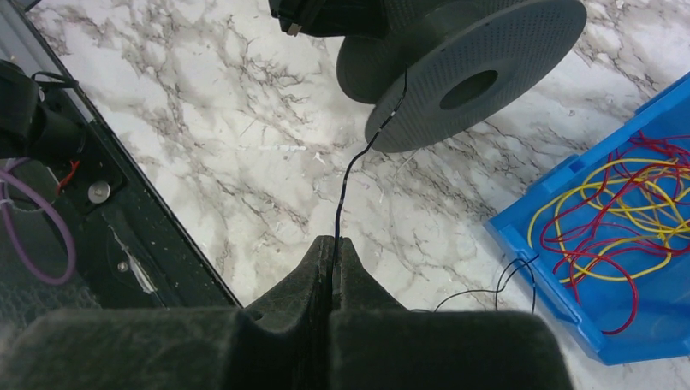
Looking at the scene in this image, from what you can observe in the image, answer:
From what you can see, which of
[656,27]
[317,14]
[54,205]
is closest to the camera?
[317,14]

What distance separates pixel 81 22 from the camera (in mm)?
538

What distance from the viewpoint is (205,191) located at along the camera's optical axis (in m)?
0.452

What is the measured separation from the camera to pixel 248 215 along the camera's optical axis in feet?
1.432

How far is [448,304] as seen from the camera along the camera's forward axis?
0.384 metres

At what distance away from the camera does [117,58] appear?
1.689 feet

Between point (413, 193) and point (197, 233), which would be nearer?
point (413, 193)

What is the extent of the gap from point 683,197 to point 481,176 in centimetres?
19.4

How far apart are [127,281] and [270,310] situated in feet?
1.446

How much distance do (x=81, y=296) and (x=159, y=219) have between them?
12.8 cm

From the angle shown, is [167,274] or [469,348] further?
[167,274]

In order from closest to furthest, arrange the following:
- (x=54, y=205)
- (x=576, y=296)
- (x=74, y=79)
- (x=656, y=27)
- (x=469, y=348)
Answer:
(x=469, y=348) < (x=576, y=296) < (x=656, y=27) < (x=54, y=205) < (x=74, y=79)

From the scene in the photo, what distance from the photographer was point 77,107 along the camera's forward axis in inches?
19.83

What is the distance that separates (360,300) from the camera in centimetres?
8.2

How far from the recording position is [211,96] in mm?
479

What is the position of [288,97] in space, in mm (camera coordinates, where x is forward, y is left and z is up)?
(463, 70, 122)

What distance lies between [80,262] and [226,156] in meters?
0.220

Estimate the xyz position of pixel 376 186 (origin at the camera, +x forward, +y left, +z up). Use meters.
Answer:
(0.422, -0.035, 0.009)

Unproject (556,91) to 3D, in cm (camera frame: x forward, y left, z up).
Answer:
(41.5, -24.0, 11.8)

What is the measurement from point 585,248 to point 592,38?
247 mm

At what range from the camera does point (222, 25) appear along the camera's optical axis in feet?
1.644

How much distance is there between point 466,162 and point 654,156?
0.191 m

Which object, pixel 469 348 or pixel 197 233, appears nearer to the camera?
pixel 469 348
